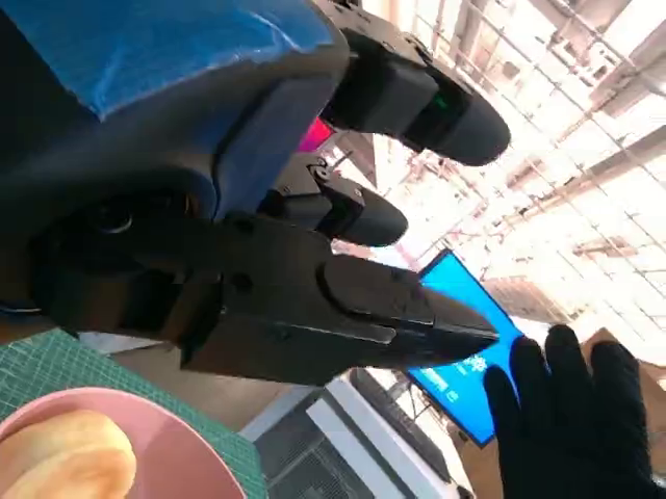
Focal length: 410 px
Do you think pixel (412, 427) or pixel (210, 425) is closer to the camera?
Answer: Pixel (210, 425)
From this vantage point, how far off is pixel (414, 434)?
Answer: ~120.7 cm
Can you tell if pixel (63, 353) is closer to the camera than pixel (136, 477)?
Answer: No
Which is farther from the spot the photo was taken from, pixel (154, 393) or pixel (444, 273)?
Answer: Pixel (444, 273)
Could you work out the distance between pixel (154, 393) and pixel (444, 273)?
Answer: ~87.5 cm
